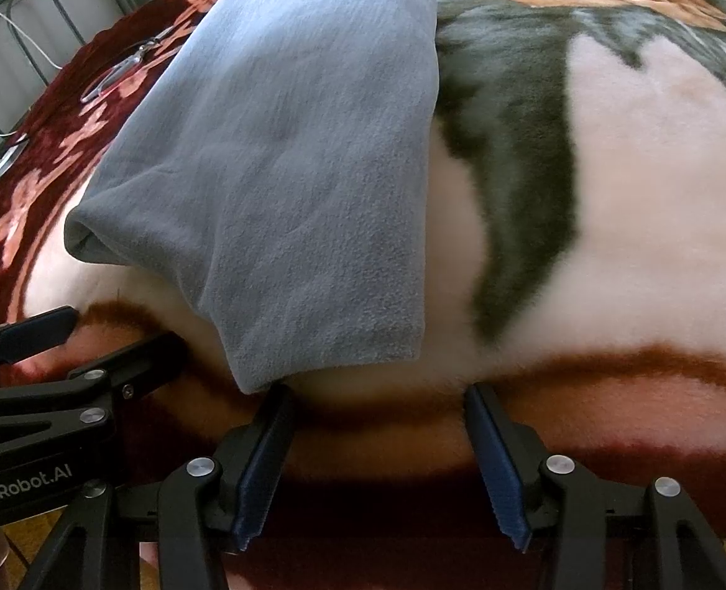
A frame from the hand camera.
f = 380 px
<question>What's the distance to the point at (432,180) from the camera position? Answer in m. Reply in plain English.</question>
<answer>That's 0.140 metres.</answer>
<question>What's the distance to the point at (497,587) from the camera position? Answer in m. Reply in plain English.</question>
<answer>That's 0.083 metres.</answer>
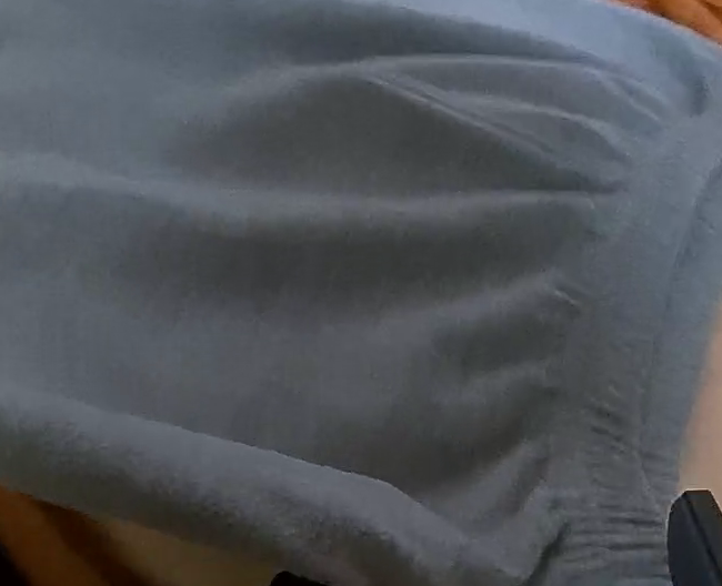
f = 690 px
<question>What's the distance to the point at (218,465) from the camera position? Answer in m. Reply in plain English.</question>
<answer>That's 0.095 metres.</answer>
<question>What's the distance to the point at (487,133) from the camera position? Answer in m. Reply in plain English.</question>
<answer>That's 0.185 metres.</answer>
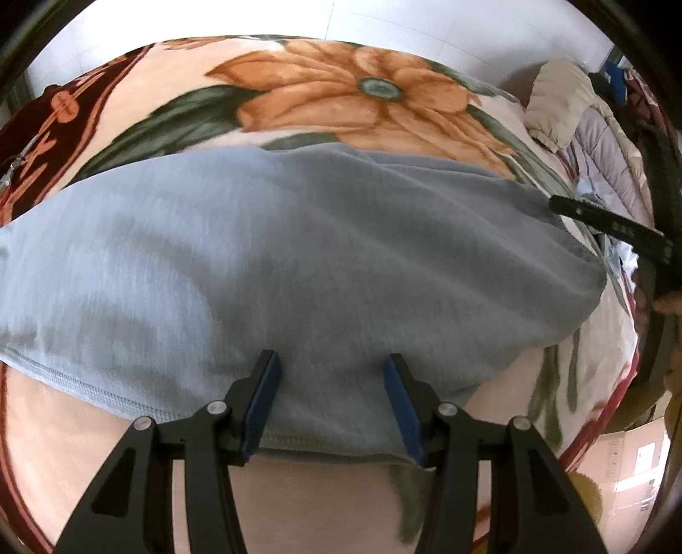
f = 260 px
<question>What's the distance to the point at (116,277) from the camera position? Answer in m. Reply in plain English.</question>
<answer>That's 0.113 metres.</answer>
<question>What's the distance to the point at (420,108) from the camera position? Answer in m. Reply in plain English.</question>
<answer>That's 0.314 metres.</answer>
